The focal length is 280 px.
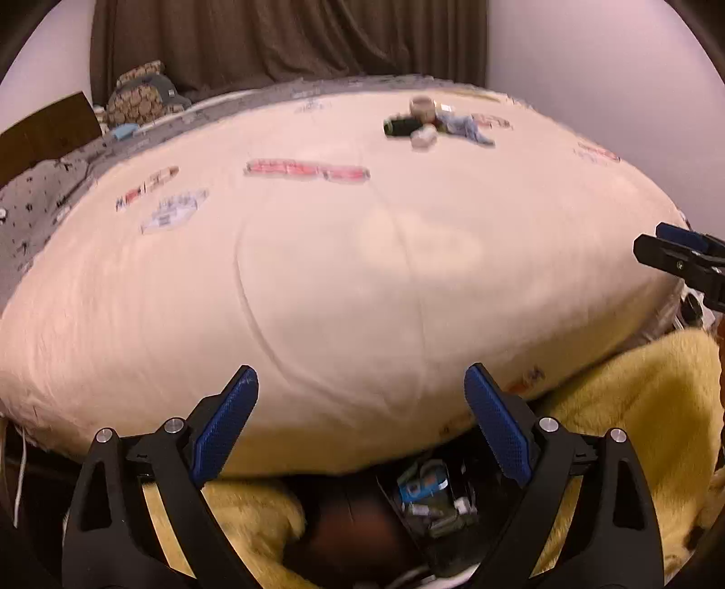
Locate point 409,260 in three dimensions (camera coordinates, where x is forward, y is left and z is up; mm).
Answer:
(164, -28, 18)

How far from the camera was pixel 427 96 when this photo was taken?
0.56 metres

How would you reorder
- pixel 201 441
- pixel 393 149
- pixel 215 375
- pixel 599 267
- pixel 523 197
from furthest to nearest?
pixel 393 149 → pixel 523 197 → pixel 599 267 → pixel 215 375 → pixel 201 441

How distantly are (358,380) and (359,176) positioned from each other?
17.4 centimetres

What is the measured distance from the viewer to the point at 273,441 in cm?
15.8

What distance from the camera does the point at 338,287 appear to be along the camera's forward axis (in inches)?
6.10

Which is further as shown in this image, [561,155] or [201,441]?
[561,155]

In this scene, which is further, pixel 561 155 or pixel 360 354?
pixel 561 155

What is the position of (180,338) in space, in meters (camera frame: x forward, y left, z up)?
(0.139, 0.109, -0.028)

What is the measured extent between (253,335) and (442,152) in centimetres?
27.2

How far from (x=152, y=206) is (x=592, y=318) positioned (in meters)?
0.47

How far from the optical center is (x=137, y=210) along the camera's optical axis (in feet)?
0.82

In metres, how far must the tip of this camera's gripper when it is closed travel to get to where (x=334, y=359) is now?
0.02

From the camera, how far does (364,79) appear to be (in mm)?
909

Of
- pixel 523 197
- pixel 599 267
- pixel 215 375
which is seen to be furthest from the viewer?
pixel 523 197

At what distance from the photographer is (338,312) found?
15.0cm

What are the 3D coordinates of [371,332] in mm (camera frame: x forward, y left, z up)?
(151, -5, -22)

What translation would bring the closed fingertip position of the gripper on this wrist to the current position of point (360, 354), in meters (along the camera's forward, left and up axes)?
(0.019, 0.001, 0.000)

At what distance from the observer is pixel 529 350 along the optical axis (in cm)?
17.6

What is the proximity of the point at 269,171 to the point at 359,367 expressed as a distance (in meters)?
0.22

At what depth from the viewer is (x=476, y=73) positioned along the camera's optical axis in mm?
1346

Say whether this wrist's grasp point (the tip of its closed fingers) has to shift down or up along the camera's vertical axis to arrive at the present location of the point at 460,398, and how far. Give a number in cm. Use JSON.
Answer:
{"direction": "down", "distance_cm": 4.5}

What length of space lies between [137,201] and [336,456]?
1.304 ft

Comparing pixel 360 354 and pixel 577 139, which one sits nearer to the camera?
pixel 360 354

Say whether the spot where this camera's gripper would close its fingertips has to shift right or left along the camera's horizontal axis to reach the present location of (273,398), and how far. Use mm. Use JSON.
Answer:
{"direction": "left", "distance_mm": 50}

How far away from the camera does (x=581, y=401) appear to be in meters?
0.30

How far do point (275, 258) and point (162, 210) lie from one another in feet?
0.60
